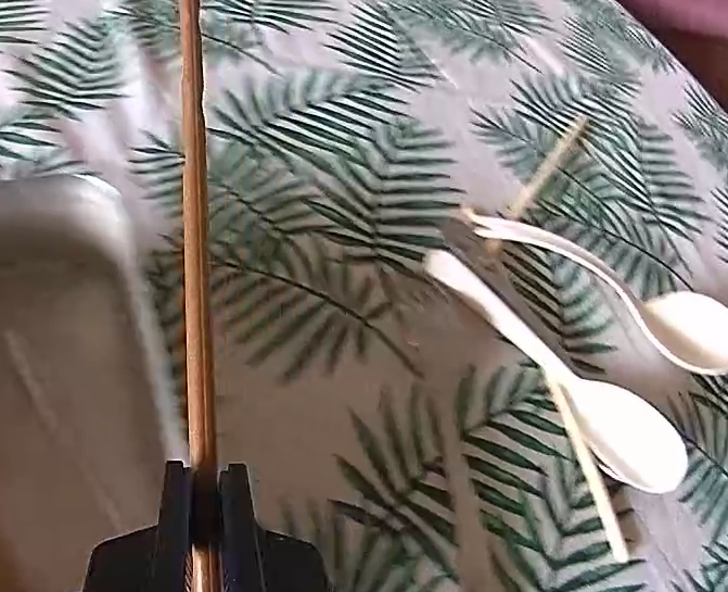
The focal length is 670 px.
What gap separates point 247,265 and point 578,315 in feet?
0.558

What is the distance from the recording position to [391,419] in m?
0.272

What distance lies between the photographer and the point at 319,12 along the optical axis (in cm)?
44.9

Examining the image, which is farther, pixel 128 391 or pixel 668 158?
pixel 668 158

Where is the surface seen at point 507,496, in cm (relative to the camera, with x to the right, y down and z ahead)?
(6.2, 8.1, 26.5)

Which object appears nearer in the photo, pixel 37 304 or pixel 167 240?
pixel 37 304

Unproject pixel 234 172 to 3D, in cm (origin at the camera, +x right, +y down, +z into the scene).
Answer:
(-6.5, -6.3, 33.3)

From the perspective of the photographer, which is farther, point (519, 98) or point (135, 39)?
point (519, 98)

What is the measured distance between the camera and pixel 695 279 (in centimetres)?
38.0

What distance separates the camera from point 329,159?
1.161 ft

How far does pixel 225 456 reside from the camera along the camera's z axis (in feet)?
0.799

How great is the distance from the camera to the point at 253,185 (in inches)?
12.99

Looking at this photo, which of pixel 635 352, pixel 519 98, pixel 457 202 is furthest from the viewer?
pixel 519 98

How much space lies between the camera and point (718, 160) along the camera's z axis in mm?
477

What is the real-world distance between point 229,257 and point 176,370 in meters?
0.065

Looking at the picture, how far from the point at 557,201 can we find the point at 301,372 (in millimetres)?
199

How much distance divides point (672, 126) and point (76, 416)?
475 mm

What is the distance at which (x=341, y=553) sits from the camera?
0.766ft

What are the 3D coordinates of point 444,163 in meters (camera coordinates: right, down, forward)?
(0.047, -0.075, 0.376)

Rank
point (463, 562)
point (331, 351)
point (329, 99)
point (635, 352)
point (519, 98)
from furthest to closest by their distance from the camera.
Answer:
1. point (519, 98)
2. point (329, 99)
3. point (635, 352)
4. point (331, 351)
5. point (463, 562)

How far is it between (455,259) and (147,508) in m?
0.179

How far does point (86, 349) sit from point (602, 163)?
34.0 centimetres

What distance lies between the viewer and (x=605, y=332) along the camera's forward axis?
0.333 metres
